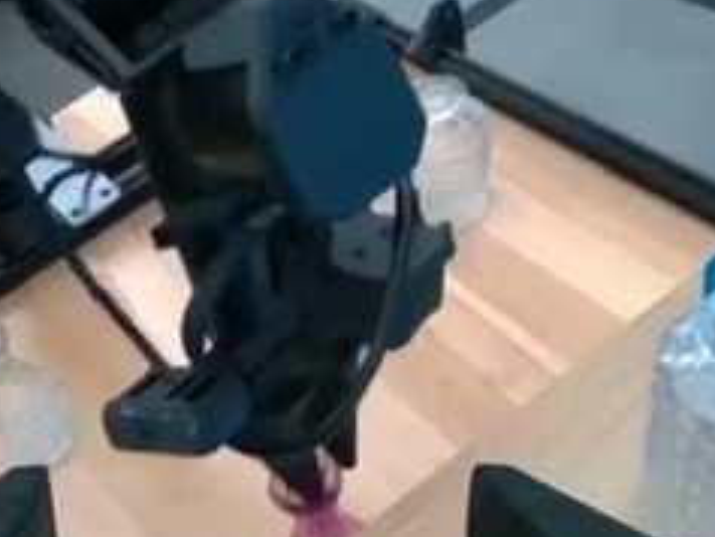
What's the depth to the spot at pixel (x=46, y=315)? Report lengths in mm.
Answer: 759 millimetres
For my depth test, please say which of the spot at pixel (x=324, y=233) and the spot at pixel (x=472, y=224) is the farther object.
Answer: the spot at pixel (x=472, y=224)
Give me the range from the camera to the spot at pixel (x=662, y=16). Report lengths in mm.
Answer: 2281 millimetres
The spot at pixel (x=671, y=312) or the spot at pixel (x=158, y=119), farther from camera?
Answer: the spot at pixel (x=671, y=312)
